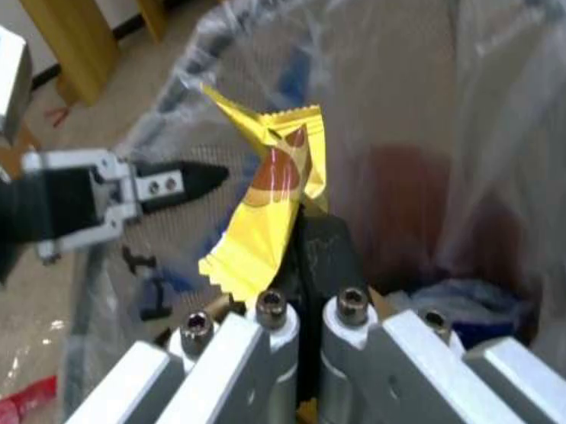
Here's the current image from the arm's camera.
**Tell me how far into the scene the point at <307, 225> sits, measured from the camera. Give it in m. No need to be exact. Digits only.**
0.12

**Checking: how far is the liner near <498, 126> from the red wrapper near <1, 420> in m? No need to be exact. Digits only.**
1.02

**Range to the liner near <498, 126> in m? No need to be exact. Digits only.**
0.17

